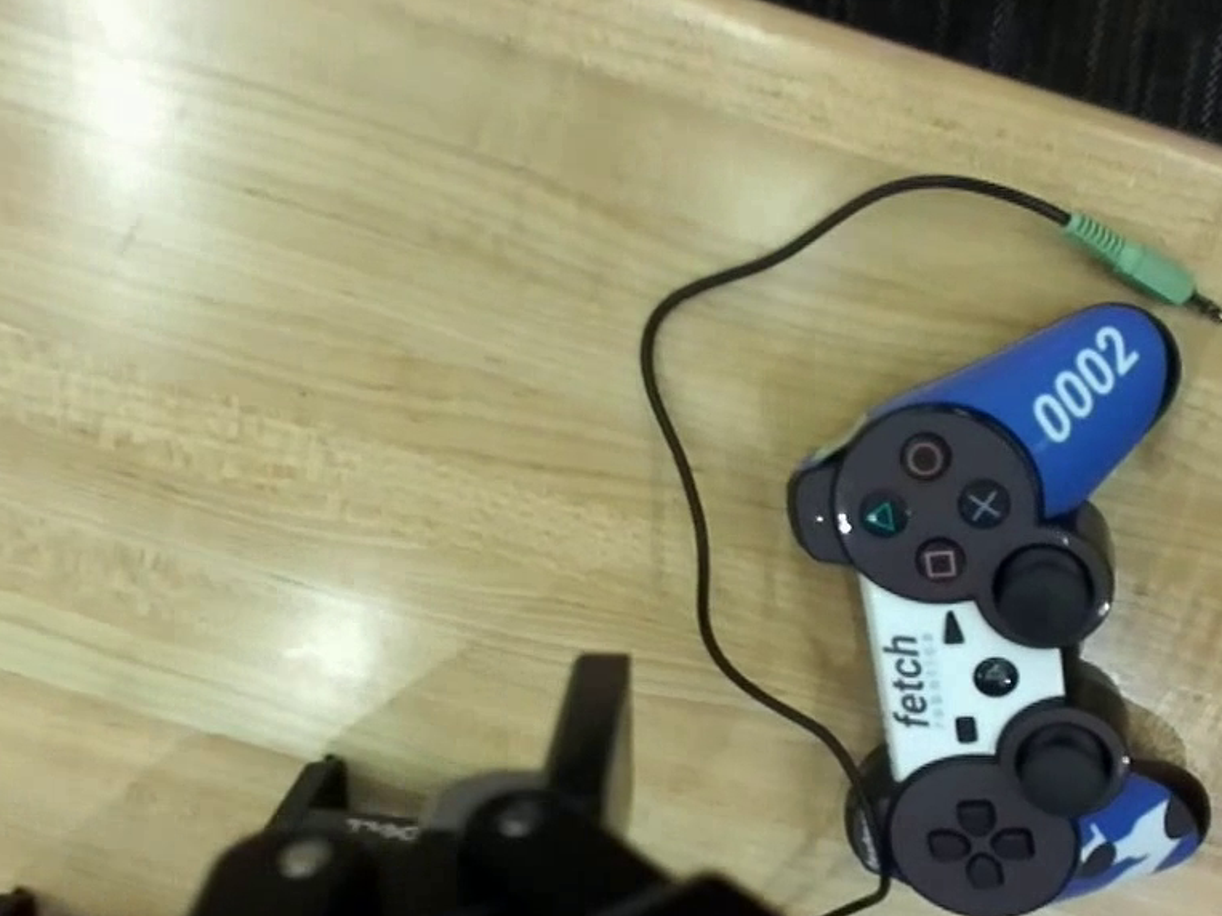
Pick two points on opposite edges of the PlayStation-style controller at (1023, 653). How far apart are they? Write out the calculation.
Actual size ≈ 13.5 cm
Edge pixels: (970, 365), (1069, 897)
Size in the image = √((1069 - 970)² + (897 - 365)²) = 541 px
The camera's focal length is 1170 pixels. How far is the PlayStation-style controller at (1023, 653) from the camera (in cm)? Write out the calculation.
Distance = focal length × actual size / size in the image = 1170 × 13.5 / 541 = 29.2 cm
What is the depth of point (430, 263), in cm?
30.3
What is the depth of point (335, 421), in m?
0.320
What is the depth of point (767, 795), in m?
0.345
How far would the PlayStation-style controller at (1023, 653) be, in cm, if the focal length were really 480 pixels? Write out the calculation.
Distance = focal length × actual size / size in the image = 480 × 13.5 / 541 = 12.0 cm
